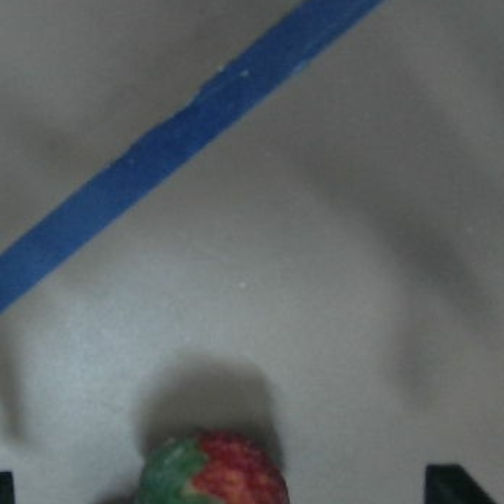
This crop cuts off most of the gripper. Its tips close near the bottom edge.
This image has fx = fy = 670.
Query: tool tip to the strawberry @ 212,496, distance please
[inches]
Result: ~1.0 in.
